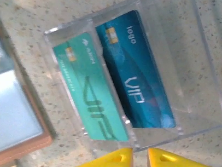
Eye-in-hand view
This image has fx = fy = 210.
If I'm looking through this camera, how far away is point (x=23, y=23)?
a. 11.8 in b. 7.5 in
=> b
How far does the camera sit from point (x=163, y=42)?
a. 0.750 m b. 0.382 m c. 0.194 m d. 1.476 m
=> c
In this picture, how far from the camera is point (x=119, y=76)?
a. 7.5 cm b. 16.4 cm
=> b
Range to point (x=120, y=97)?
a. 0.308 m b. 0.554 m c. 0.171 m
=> c
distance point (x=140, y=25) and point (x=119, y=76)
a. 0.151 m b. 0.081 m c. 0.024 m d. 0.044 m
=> d
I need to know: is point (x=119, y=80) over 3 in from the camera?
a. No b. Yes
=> b
